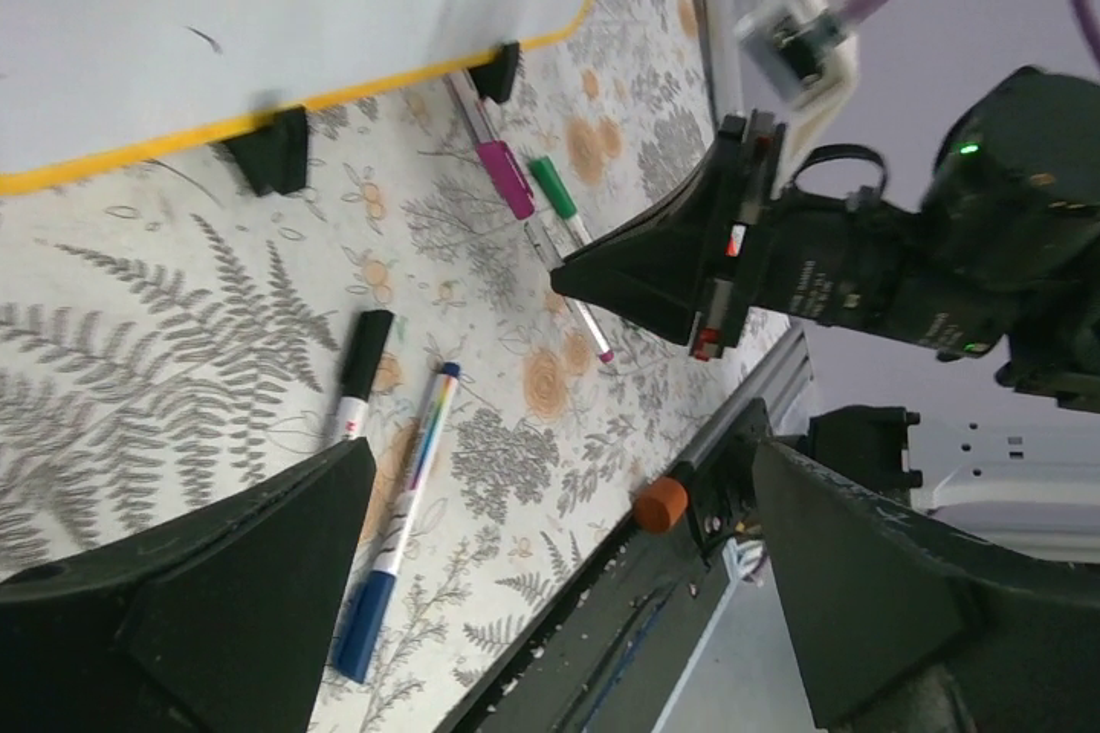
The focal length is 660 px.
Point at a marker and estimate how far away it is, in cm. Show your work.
Pixel: (352, 657)
Edge pixels: (346, 675), (447, 364)
Span in pixels = √((447 - 346)² + (675 - 364)²) = 327 px
Physical span ≈ 13.7 cm
Distance = focal length · physical span / span in pixels = 660 · 13.7 / 327 = 27.7 cm
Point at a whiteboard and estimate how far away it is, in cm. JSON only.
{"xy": [72, 87], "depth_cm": 16.8}
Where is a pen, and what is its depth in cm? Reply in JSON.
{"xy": [500, 164], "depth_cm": 35.3}
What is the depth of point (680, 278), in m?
0.317
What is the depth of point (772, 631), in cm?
62.0
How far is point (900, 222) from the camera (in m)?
0.274
